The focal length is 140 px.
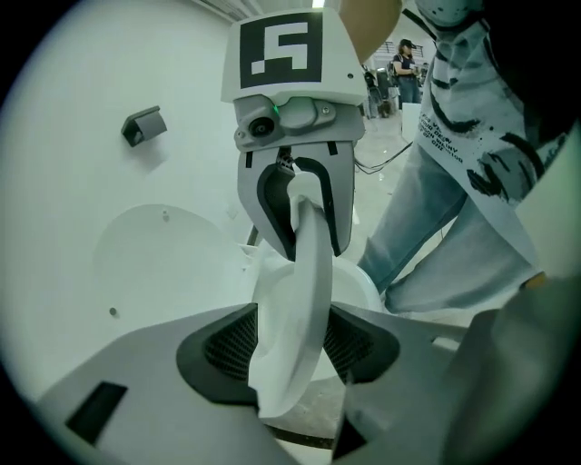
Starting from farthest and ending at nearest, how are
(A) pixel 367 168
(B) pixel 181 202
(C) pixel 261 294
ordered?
(A) pixel 367 168, (B) pixel 181 202, (C) pixel 261 294

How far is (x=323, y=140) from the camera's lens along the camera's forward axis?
10.5cm

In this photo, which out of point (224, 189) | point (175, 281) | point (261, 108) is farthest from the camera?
point (224, 189)

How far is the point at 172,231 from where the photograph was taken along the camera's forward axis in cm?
28.6

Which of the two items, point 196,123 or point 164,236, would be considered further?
point 196,123

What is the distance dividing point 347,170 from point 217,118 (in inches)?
49.71

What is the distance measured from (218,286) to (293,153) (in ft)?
1.322

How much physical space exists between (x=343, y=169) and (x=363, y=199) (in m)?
1.184

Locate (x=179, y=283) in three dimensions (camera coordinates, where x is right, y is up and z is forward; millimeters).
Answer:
(-276, -126, 271)

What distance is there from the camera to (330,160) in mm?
111

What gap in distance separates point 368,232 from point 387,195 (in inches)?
19.31

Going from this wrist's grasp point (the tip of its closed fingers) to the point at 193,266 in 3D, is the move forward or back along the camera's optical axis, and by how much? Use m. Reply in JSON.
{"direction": "forward", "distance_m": 0.206}

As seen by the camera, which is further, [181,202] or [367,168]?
[367,168]

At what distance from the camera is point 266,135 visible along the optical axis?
105mm

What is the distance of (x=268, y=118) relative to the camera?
98 millimetres

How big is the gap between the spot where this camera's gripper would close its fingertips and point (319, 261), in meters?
0.033

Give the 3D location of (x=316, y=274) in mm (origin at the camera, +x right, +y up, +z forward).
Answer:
(20, -33, 105)

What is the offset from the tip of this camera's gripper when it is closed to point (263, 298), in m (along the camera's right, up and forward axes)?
(-0.100, -0.165, 0.315)

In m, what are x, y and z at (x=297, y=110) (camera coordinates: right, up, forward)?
(0.005, 0.106, 0.096)

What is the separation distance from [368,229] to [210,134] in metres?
1.329

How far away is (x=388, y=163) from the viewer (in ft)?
4.421

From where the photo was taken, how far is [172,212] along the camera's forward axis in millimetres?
291

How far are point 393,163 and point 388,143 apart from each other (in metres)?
0.612

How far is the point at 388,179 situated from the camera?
120.3 centimetres

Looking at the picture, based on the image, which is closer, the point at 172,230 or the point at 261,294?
the point at 172,230

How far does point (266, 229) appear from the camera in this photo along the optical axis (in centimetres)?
13.5

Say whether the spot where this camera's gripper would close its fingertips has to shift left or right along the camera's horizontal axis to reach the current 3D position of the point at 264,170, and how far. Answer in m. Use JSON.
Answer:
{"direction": "left", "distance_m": 0.033}
